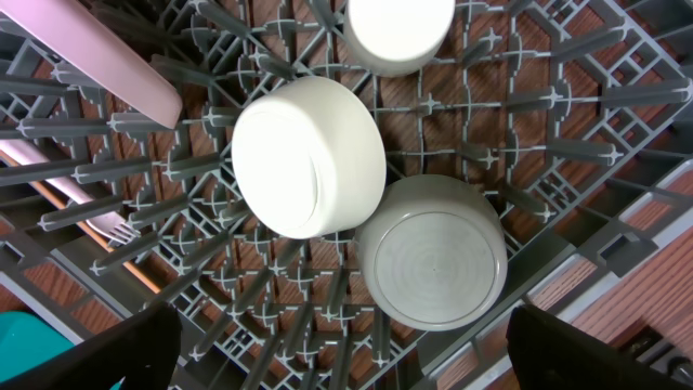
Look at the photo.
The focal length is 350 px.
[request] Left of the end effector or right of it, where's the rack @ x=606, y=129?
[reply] right
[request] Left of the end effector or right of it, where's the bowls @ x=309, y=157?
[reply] left
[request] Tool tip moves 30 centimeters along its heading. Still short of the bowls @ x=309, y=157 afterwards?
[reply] no
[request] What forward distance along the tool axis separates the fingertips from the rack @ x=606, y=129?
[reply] 21.1 centimeters
